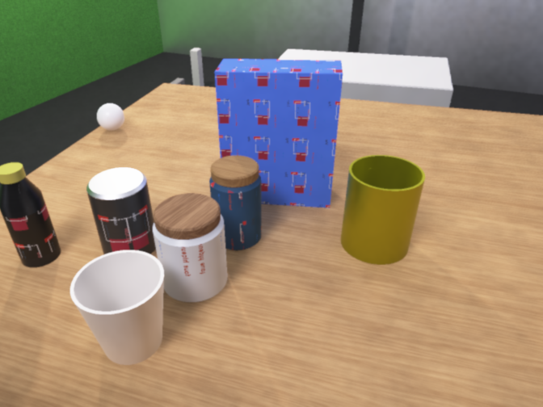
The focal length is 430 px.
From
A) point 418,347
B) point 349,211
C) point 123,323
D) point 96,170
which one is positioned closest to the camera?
point 123,323

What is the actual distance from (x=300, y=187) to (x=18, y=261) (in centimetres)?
41.2

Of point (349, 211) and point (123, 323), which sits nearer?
point (123, 323)

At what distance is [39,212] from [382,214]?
42.5 centimetres

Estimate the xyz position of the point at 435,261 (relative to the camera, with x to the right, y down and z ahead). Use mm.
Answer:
(213, 75, 582)

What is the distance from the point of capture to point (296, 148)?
24.82 inches

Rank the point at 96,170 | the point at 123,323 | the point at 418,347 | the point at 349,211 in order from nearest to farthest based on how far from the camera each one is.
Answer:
the point at 123,323 < the point at 418,347 < the point at 349,211 < the point at 96,170

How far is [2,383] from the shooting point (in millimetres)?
418

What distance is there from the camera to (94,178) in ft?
1.764

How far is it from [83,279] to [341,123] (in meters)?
0.679

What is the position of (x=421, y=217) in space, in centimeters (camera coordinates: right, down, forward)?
(22.3, 2.1, 66.4)

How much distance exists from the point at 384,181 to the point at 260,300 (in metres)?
0.237

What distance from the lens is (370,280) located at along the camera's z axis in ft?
1.803

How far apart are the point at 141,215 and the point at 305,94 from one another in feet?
0.875

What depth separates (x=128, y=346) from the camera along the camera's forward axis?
0.418m

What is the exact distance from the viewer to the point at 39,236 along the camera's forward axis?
0.541m

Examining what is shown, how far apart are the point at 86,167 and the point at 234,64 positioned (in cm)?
36.7

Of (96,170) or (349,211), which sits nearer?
(349,211)

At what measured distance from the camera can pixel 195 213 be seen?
476 mm

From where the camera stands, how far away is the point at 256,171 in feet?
1.785

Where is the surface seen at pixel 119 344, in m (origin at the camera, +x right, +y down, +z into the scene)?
(-0.147, 0.137, 0.413)

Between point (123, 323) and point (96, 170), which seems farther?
point (96, 170)

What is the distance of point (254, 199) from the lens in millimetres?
555
